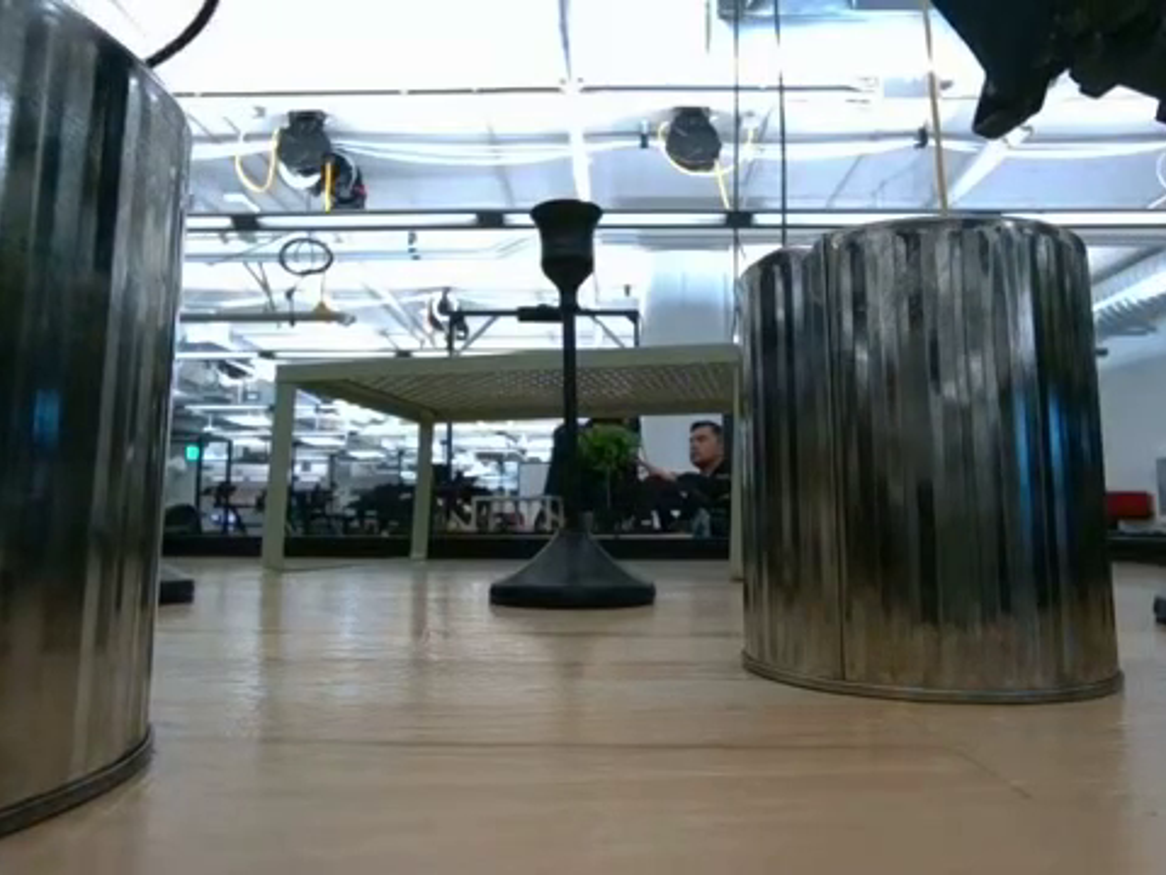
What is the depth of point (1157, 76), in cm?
35.8
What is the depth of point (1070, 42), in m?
0.379
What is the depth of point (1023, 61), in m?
0.381
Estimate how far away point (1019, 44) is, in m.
0.381
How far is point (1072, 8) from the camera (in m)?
0.376
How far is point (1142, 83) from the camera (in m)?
0.367
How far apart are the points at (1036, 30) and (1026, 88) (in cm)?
4.6
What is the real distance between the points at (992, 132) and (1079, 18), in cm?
6.9
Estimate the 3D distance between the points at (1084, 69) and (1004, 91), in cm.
6.3
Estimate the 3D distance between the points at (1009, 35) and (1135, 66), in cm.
5.7
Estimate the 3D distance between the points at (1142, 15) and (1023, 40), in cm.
5.1
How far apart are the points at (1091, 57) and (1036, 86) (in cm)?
3.9
